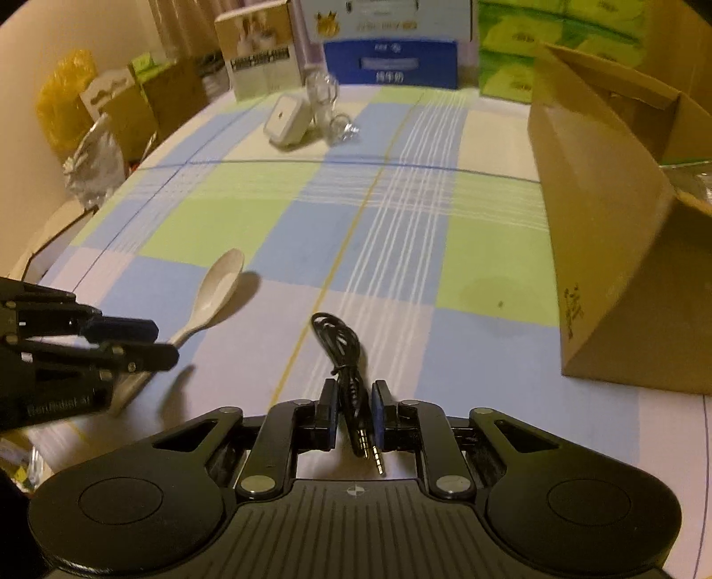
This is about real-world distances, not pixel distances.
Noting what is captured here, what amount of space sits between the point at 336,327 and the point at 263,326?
5.3 cm

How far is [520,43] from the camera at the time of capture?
1.039ft

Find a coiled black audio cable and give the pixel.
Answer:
(343,348)

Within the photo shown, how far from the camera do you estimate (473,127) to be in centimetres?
35.1

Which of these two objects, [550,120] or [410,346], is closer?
[410,346]

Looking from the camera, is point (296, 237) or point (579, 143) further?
point (296, 237)

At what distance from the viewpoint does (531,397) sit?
163 millimetres

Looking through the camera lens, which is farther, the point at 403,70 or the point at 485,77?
the point at 403,70

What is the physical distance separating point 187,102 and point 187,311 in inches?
50.39

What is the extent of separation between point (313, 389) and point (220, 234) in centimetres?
18.0

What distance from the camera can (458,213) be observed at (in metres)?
0.26

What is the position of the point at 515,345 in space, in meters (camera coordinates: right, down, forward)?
(0.097, 0.022, 0.183)

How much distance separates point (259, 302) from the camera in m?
0.23

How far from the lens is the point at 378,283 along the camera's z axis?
22.5 cm

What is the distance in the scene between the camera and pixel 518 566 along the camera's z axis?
0.112 feet

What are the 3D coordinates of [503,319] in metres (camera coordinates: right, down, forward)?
(0.094, 0.007, 0.195)

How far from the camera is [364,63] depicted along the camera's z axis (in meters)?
0.45

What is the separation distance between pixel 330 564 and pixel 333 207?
0.27m
